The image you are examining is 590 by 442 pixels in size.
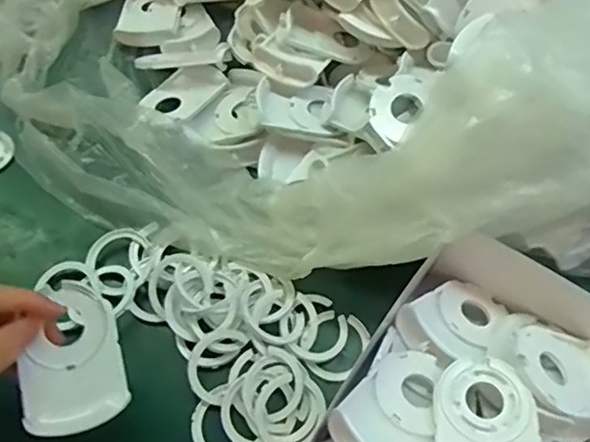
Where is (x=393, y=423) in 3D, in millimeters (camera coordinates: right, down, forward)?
(57, 117, 335)

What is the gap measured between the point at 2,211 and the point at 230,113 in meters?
0.202

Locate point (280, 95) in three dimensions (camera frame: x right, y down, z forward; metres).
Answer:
(-0.012, -0.105, 0.477)

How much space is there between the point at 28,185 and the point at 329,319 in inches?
10.70

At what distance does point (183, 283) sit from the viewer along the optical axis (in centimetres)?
41.3

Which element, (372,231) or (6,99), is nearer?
(372,231)

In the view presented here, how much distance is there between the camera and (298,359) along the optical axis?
0.411 meters

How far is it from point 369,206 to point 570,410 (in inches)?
6.68

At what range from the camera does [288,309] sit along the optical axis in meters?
0.423

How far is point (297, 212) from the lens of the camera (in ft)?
1.408

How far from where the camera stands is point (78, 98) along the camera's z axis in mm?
461

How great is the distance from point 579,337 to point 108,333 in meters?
0.309

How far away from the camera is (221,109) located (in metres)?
0.504

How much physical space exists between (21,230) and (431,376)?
1.081ft

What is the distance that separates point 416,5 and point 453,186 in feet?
0.479

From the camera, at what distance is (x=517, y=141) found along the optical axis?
361 mm

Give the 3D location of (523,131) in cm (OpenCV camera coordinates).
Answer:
(14.4, -5.7, 35.8)

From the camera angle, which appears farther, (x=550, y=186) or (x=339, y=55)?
(x=339, y=55)

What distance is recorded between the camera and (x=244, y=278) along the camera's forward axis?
1.391 ft

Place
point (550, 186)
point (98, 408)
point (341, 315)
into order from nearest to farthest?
point (98, 408) < point (550, 186) < point (341, 315)

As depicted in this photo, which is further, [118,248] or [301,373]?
[118,248]

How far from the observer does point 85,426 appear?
13.18 inches

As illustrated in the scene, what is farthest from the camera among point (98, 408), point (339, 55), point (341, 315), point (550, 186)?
point (339, 55)
